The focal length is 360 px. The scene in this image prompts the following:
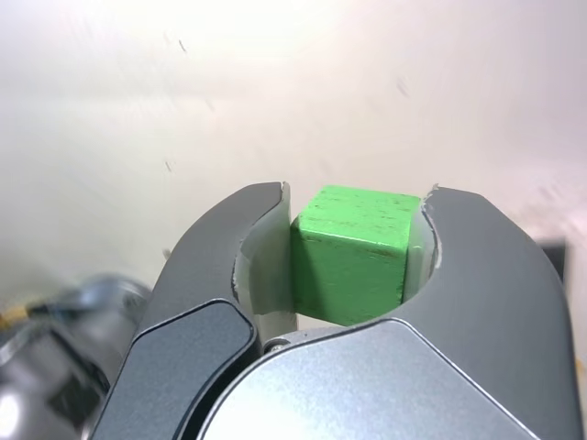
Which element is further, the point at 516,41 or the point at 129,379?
the point at 516,41

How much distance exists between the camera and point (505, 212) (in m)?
0.269

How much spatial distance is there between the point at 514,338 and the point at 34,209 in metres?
0.399

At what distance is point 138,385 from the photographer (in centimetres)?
6.2

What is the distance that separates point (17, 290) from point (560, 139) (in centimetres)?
52.1

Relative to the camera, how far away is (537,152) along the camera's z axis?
0.249 metres

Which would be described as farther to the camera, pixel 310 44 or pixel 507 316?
pixel 310 44

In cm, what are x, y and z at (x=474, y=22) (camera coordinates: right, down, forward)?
(11.7, -12.6, 22.5)

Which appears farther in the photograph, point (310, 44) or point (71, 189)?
point (71, 189)

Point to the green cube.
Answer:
[353, 254]

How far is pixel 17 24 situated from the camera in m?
0.271

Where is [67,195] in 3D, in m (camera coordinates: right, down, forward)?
(-0.206, -0.023, 0.327)

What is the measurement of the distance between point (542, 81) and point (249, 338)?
26.4 cm

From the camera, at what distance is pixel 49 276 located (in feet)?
1.217

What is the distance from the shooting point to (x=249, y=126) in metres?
0.274

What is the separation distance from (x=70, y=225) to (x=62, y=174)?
0.051 meters

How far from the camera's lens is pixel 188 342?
6.7 cm

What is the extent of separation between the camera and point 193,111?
277 mm
